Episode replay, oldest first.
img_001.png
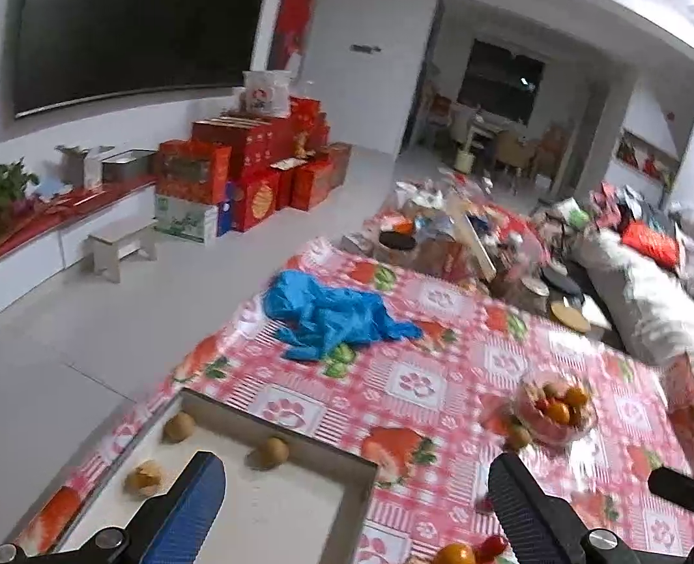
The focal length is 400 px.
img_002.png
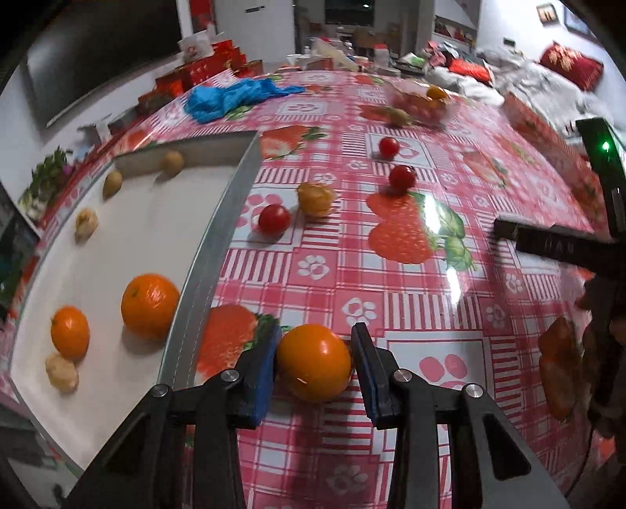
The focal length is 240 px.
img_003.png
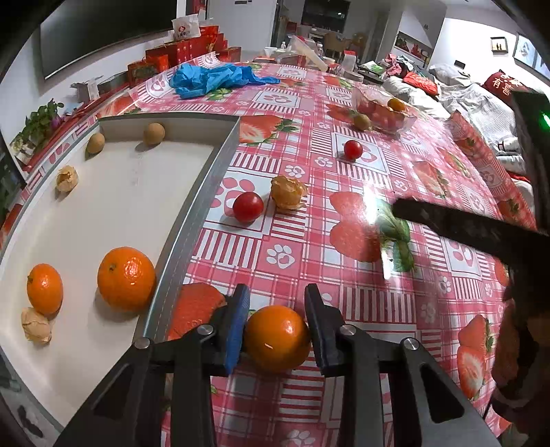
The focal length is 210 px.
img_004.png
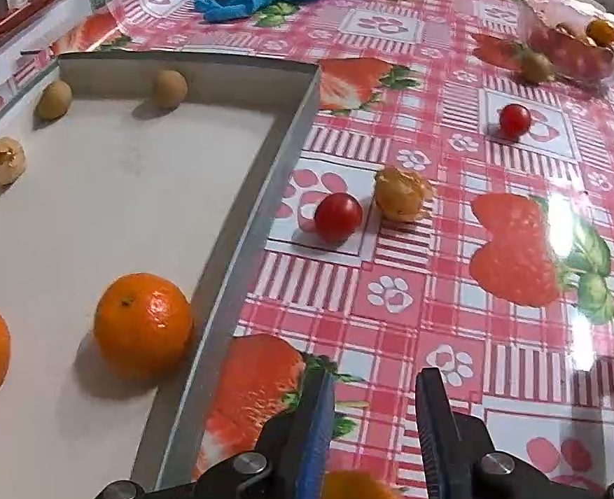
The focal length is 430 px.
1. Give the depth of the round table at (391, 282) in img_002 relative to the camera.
I'd estimate 14.5 cm.
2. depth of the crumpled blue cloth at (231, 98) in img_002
It's 30.5 cm away.
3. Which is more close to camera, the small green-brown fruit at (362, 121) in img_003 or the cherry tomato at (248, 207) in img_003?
Looks like the cherry tomato.
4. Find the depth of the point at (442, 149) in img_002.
It's 24.6 cm away.
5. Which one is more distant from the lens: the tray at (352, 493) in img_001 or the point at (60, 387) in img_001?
the point at (60, 387) in img_001
